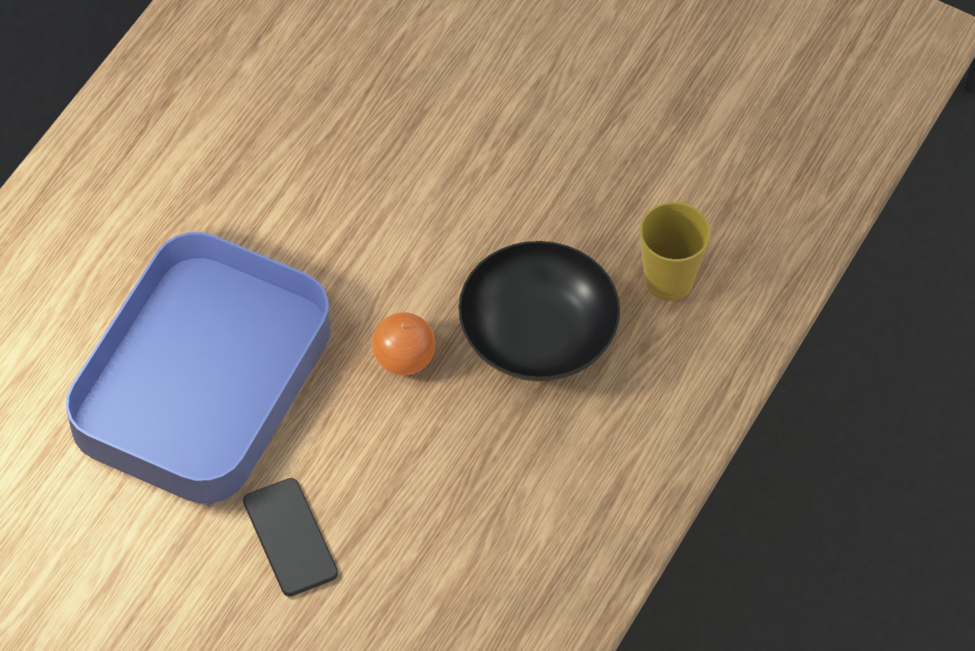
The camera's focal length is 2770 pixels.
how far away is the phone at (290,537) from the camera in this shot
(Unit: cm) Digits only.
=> 329
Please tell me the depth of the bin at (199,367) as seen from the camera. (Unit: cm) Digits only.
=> 342
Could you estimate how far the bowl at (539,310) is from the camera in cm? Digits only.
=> 346
